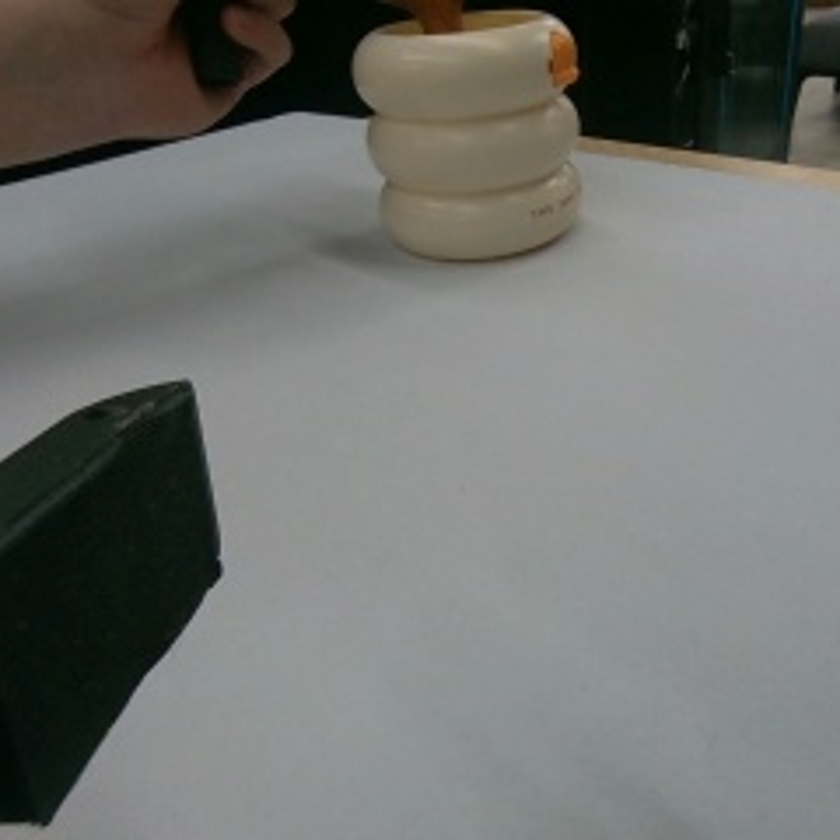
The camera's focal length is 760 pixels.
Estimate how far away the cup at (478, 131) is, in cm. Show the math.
True size: about 9.7 cm
Edge pixels: (369, 131), (579, 131)
Size in the image = 579 - 369 = 210 px
Depth = focal length * true size / size in the image = 760 * 9.7 / 210 = 35.1 cm
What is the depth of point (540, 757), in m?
0.151
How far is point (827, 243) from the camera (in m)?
0.355
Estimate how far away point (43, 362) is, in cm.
31.3
